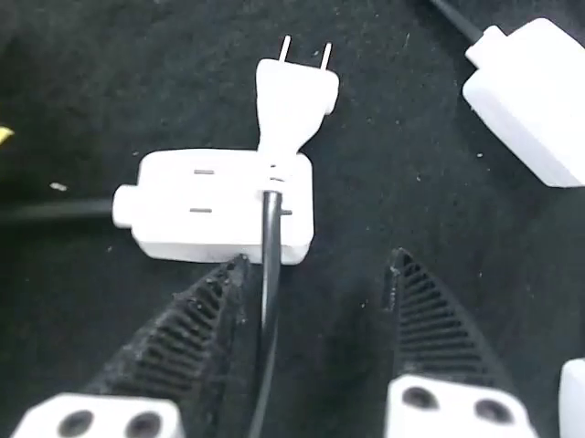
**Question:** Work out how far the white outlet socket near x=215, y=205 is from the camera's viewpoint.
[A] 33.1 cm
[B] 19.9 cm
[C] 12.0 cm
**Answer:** [C] 12.0 cm

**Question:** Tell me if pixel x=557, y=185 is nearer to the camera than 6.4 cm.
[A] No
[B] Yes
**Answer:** [A] No

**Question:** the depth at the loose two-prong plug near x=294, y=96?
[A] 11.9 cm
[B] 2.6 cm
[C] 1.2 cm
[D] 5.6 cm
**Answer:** [A] 11.9 cm

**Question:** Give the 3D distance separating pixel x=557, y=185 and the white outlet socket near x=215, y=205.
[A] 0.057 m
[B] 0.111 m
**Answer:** [B] 0.111 m

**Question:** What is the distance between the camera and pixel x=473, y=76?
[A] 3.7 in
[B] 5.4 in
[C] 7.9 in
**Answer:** [B] 5.4 in

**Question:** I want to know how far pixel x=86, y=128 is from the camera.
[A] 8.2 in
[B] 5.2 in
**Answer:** [B] 5.2 in

